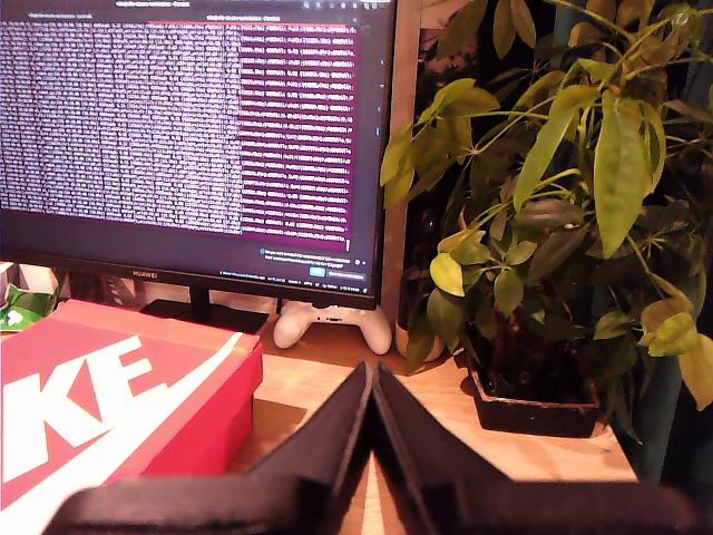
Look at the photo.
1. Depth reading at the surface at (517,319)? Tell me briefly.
Somewhere near 57.0 cm.
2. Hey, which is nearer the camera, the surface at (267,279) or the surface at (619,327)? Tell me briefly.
The surface at (619,327) is in front.
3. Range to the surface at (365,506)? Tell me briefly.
I'd estimate 43.9 cm.
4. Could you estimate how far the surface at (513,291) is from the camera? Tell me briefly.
46.8 cm, roughly.
